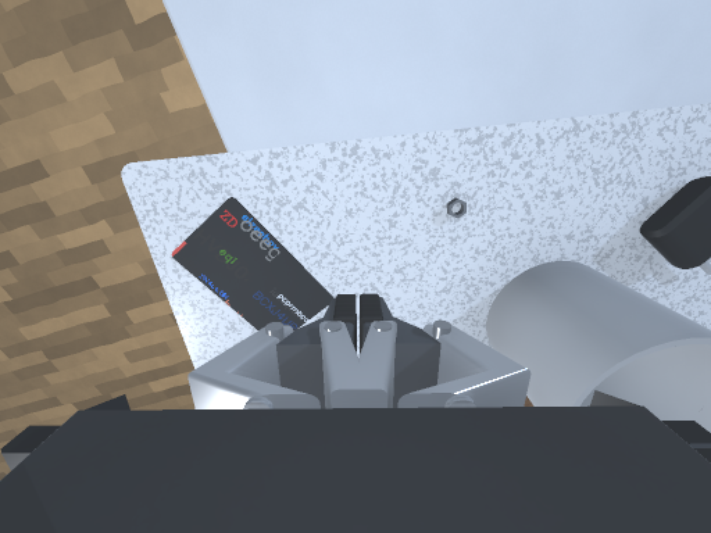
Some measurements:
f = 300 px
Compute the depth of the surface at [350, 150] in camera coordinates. About 15.9 cm
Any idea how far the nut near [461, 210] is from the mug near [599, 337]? About 8.7 cm
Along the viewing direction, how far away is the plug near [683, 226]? About 16.4 cm
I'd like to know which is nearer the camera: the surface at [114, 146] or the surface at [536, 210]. The surface at [536, 210]
